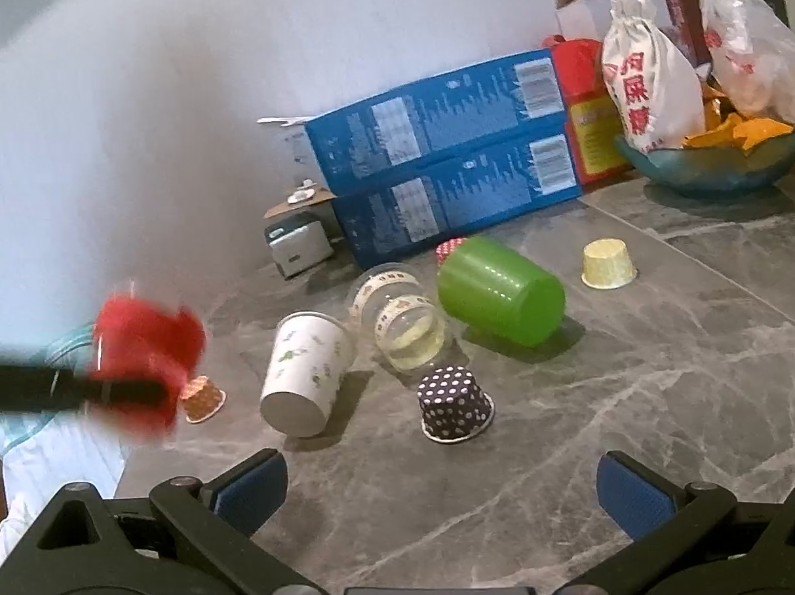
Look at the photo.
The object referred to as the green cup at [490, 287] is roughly 10 cm long.
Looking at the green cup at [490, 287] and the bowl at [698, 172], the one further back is the bowl.
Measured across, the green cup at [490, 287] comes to 6 cm.
